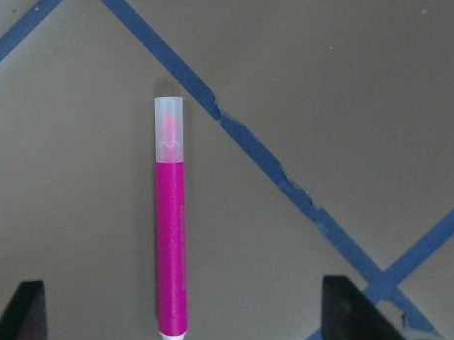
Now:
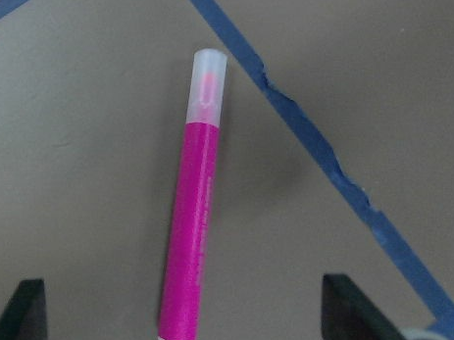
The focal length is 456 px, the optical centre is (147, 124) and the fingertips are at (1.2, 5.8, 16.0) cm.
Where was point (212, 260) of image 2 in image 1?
[193, 266]
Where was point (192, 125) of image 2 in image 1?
[161, 164]
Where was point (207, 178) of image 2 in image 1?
[180, 206]
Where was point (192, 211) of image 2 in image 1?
[172, 235]
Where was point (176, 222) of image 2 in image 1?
[160, 244]
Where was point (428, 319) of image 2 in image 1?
[364, 286]
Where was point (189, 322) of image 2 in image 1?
[181, 319]
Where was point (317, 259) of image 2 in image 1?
[275, 252]
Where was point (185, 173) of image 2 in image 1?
[162, 205]
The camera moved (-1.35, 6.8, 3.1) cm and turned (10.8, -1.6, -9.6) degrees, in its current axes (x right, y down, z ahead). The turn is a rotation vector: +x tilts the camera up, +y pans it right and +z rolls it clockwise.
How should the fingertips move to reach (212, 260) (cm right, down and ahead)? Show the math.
Same point in image 1: (193, 266)
Lens distortion: small
With the camera's turn undone = (193, 266) rotated by (-10.8, 1.6, 9.6) degrees = (176, 375)
Disparity in y = 375 − 260 = 115 px
Pixels from centre = 375 − 124 = 251 px
Depth = (focal length × move down − pixels from centre × move ahead) / disparity = (456 × 6.8 − 251 × 3.1) / 115 = (3100.8 − 778.1) / 115 = 2322.7 / 115 = 20.2 cm
Right of the camera = (x − centre x) × depth / focal length = (212 − 147) × 20.2 / 456 = 2.9 cm
Down from the camera = (y − centre y) × depth / focal length = (260 − 124) × 20.2 / 456 = 6.0 cm
Offset = (right, down, depth) − fingertips = (2.9, 6.0, 20.2) − (1.2, 5.8, 16.0) = (1.7, 0.2, 4.2) cm
Would closing now pinch that exact spot? no
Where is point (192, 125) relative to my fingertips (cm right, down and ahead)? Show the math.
Same point in image 1: (161, 164)
Lens distortion: small
With the camera's turn undone = (161, 164) rotated by (-10.8, 1.6, 9.6) degrees = (160, 256)
Disparity in y = 256 − 125 = 131 px
Pixels from centre = 256 − 124 = 132 px
Depth = (focal length × move down − pixels from centre × move ahead) / disparity = (456 × 6.8 − 132 × 3.1) / 131 = (3100.8 − 409.2) / 131 = 2691.6 / 131 = 20.5 cm
Right of the camera = (x − centre x) × depth / focal length = (192 − 147) × 20.5 / 456 = 2.0 cm
Down from the camera = (y − centre y) × depth / focal length = (125 − 124) × 20.5 / 456 = 0.0 cm
Offset = (right, down, depth) − fingertips = (2.0, 0.0, 20.5) − (1.2, 5.8, 16.0) = (0.8, -5.8, 4.5) cm
Would closing now pinch that exact spot? no
